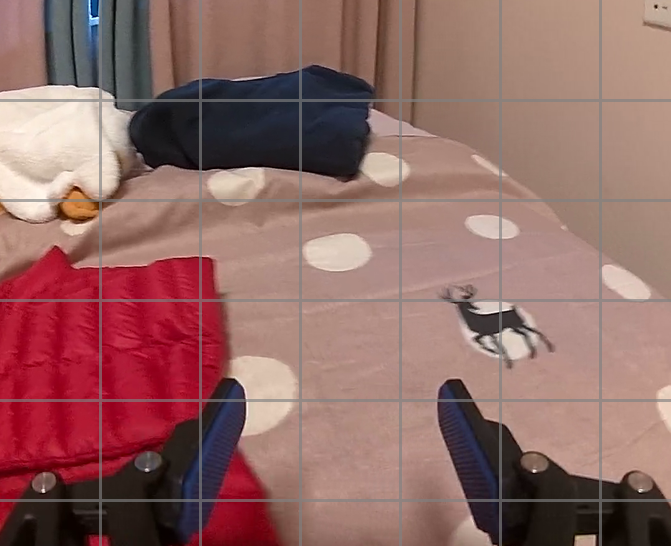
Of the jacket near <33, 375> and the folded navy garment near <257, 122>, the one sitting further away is the folded navy garment.
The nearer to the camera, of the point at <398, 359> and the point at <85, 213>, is the point at <398, 359>.
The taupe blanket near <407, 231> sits 43.5 cm from the camera.
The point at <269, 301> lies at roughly 32.9 cm from the camera.
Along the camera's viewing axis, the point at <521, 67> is 84.7 cm out.
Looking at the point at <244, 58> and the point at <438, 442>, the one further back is the point at <244, 58>.
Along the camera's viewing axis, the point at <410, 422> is 22.1 cm out.
